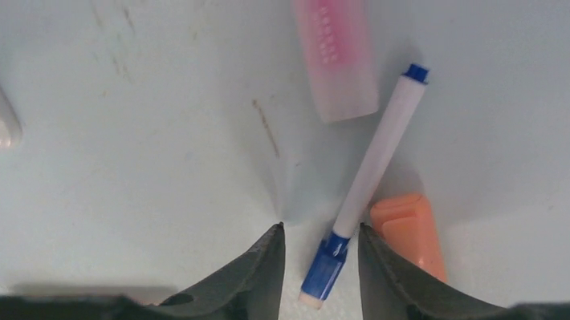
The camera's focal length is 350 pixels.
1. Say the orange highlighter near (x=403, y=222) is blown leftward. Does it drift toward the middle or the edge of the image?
the middle
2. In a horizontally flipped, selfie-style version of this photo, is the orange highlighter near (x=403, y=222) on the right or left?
left
